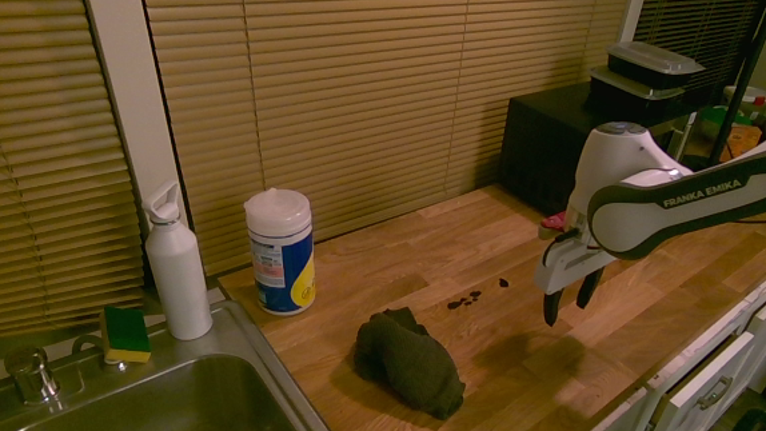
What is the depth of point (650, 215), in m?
0.623
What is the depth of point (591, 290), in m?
0.921
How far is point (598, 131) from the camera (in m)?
0.738
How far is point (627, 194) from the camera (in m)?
0.640
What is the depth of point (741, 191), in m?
0.557
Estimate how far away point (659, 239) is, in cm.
62.7
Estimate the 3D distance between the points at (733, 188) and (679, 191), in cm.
5.3
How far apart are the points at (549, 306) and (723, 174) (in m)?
0.383
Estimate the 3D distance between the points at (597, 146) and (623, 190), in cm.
11.0
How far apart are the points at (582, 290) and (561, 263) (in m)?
0.177
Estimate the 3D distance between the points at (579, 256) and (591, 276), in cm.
11.0
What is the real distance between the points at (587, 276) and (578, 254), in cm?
12.9
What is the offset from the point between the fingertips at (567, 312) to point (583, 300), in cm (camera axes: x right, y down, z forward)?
3.2, -1.9, 1.5
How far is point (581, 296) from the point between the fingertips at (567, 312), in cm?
4.2
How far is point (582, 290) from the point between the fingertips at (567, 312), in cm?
4.9
